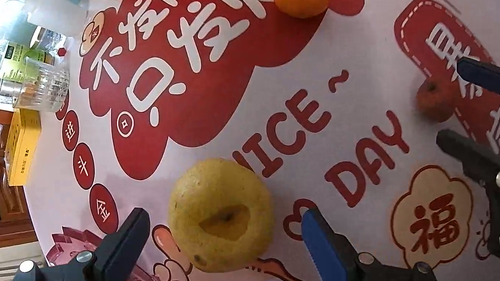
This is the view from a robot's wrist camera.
In the real world, how wide is the big yellow pear at (221,222)?
=> 6.2 centimeters
Checking: how far is the big yellow pear at (221,222) from my camera right now?
=> 12.1 centimeters
